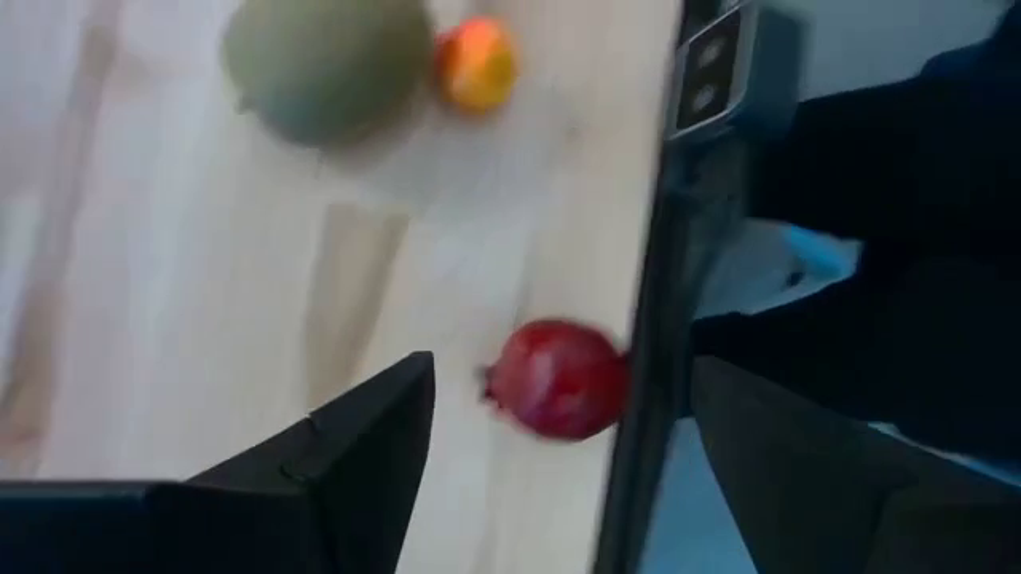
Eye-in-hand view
As far as I can tell, the red ball is 176 mm from the camera.
The vector from the red ball located at (557, 380) to the black frame rail located at (658, 319) has a length of 76 mm.
The estimated depth of the black frame rail from the camera is 231 mm.
